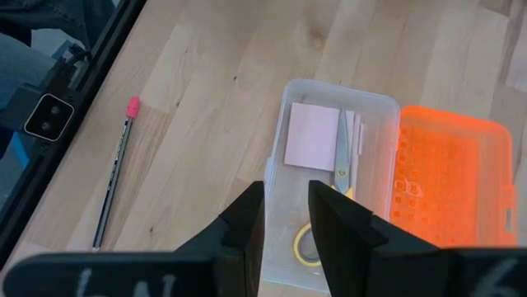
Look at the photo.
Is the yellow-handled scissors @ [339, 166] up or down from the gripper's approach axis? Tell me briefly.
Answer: You'd move down.
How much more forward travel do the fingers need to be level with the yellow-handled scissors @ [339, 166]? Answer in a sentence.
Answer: Measured along the approach axis, the fingertips are short of the yellow-handled scissors @ [339, 166] by 19.5 centimeters.
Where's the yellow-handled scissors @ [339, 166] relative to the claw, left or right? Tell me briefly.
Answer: The yellow-handled scissors @ [339, 166] are positioned to the gripper's right.
